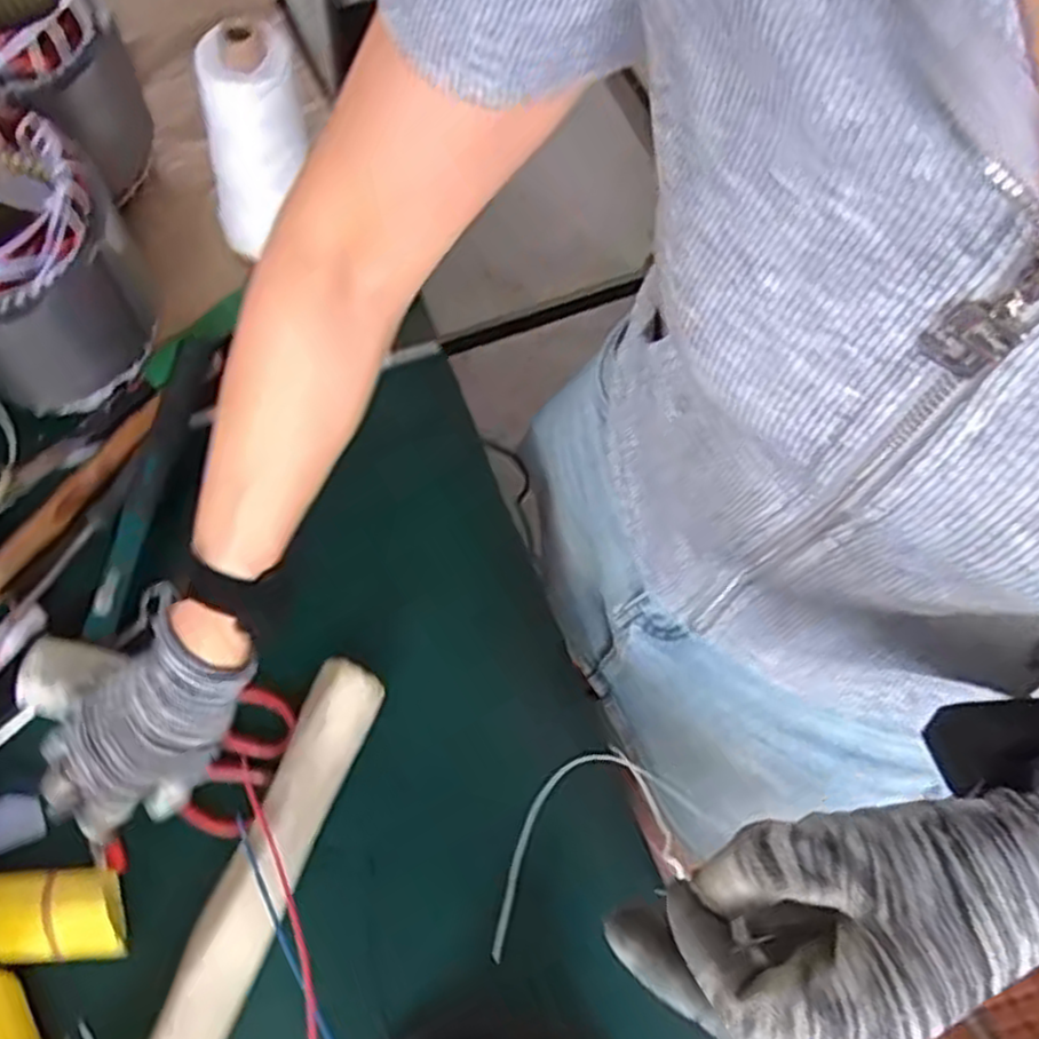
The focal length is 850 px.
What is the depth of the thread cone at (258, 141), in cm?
64.3
